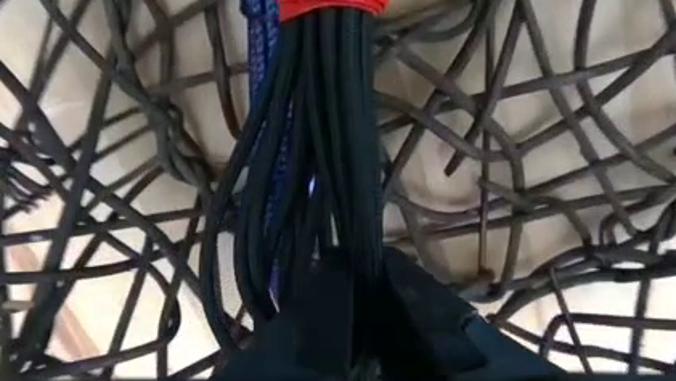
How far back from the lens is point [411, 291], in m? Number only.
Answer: 0.083
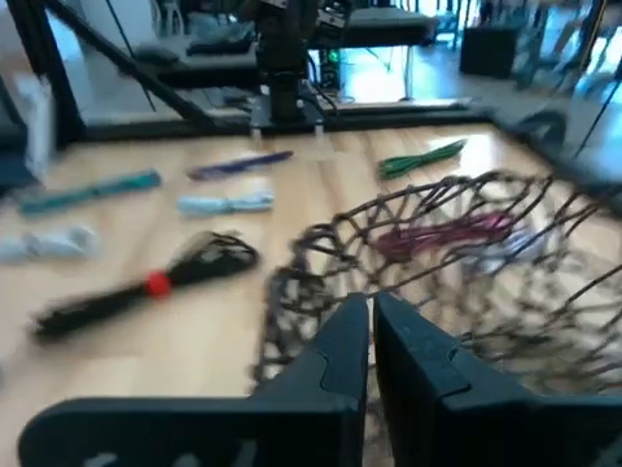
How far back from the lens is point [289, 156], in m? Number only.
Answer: 0.635
